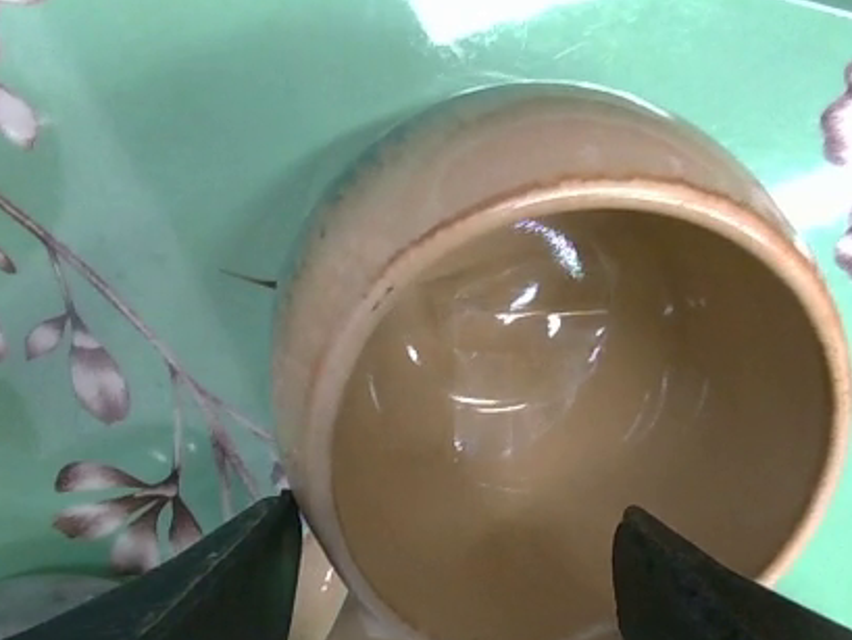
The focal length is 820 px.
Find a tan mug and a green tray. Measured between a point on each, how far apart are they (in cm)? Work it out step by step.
Tan mug: at (557, 320), depth ≈ 17.9 cm
Green tray: at (201, 48), depth ≈ 17.4 cm
Offset across the image ≈ 9.6 cm
Depth offset = 17.9 − 17.4 = 0.5 cm
Distance = √(offset across the image² + depth offset²) = √(9.6² + 0.5²) = 9.6 cm
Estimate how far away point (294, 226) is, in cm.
19.1
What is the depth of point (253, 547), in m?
0.120
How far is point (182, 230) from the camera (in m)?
0.189
